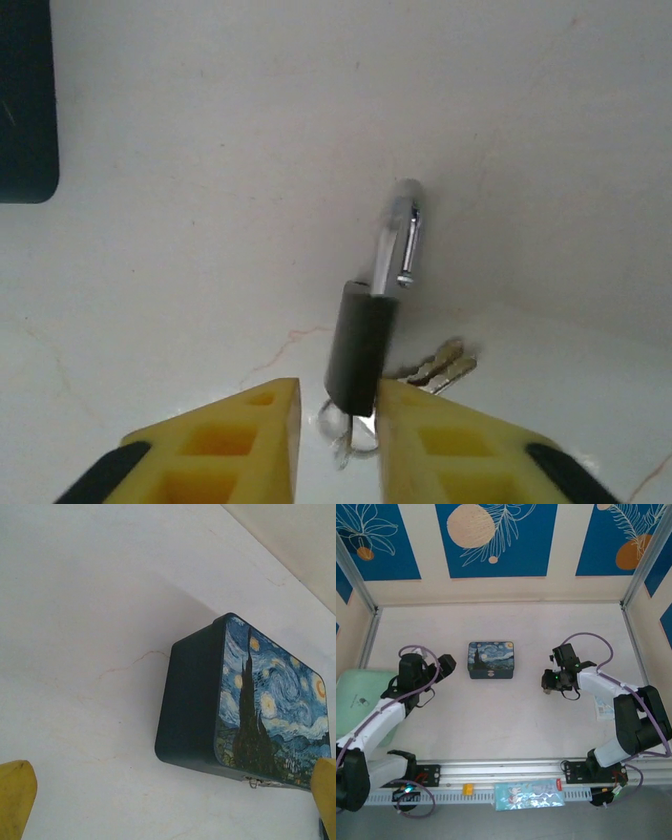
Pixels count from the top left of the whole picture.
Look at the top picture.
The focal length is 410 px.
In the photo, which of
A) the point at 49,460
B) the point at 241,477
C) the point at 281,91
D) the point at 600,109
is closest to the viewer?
the point at 241,477

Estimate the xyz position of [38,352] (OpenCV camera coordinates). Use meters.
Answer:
(-0.124, 0.042, 0.172)

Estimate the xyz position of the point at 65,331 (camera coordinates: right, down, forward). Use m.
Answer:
(-0.109, 0.033, 0.166)

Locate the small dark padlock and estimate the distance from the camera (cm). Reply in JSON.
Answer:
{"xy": [359, 352], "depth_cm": 10.7}

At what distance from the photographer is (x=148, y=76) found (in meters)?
0.14

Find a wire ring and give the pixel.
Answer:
(347, 428)

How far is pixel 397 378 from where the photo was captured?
0.415ft

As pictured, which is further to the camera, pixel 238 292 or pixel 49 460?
pixel 49 460

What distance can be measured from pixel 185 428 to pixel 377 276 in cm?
7.1

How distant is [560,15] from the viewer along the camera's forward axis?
10.4cm

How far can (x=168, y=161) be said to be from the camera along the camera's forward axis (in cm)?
14.3

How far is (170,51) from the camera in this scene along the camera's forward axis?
5.43 inches

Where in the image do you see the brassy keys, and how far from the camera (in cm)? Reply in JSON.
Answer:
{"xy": [435, 367], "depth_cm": 12.2}

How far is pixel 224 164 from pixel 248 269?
3.6cm

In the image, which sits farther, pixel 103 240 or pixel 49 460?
pixel 49 460

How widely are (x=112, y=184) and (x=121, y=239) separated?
0.02m

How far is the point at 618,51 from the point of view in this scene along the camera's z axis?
0.332ft

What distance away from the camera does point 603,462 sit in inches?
4.41

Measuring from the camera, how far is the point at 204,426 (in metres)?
0.07

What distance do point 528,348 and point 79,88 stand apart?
17.6 cm
